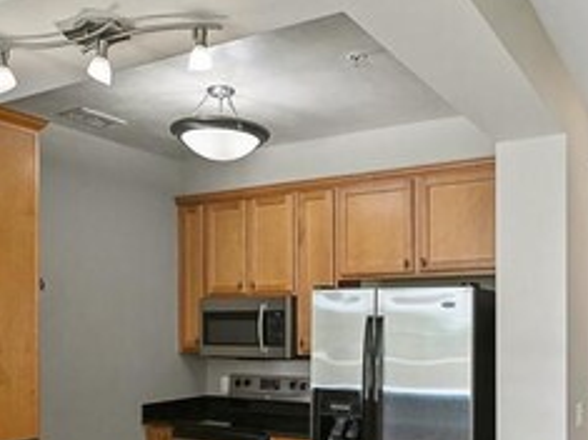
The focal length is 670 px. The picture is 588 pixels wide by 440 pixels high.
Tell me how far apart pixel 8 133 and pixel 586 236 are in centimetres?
275

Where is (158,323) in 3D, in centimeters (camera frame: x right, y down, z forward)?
(-93, 76, 474)

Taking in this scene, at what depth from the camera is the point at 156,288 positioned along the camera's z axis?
188 inches

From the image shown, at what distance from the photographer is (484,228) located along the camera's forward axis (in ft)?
12.1

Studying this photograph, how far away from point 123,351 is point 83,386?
367 millimetres

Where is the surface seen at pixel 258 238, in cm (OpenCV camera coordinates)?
(-21, 16, 458)

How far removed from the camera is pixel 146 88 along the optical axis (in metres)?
3.52

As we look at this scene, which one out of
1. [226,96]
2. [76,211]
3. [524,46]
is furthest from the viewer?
[76,211]

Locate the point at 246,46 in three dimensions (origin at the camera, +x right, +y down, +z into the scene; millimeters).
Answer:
(-182, -706, 3012)

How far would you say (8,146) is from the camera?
292 cm

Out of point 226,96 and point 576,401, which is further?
point 226,96

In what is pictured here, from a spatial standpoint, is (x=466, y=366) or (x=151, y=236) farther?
(x=151, y=236)

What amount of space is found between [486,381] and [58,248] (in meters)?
2.66

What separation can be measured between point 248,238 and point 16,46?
2.63 meters

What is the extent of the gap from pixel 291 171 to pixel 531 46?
93.7 inches

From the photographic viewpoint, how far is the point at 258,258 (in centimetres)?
455

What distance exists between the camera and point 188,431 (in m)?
4.28

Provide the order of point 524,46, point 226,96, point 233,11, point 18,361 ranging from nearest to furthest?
1. point 233,11
2. point 524,46
3. point 18,361
4. point 226,96

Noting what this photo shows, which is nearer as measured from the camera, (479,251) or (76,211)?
(479,251)

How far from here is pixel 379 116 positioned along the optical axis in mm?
3983

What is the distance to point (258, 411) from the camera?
185 inches

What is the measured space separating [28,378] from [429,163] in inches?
96.1

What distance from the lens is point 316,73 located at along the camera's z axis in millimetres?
3330
